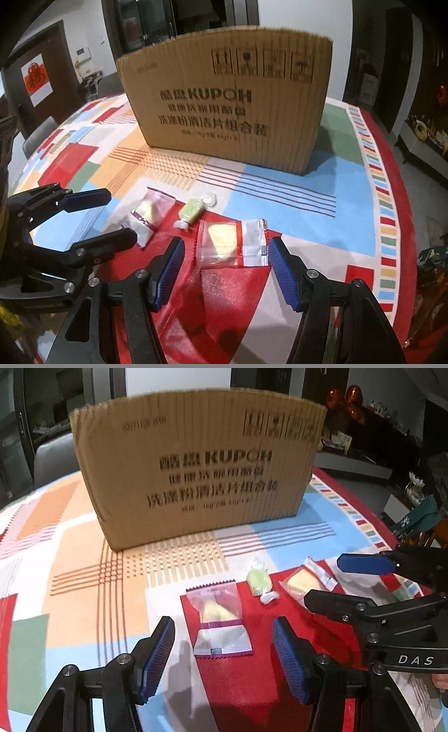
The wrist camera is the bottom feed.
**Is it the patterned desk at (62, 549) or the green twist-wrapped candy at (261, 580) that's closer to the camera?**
The green twist-wrapped candy

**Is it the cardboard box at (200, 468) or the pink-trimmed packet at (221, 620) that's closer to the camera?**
The pink-trimmed packet

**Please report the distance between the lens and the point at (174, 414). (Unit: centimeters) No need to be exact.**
12 cm

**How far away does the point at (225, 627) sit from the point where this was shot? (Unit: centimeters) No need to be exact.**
14 cm

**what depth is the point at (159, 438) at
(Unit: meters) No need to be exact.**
0.13 m

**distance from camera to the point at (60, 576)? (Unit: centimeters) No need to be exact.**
17 cm

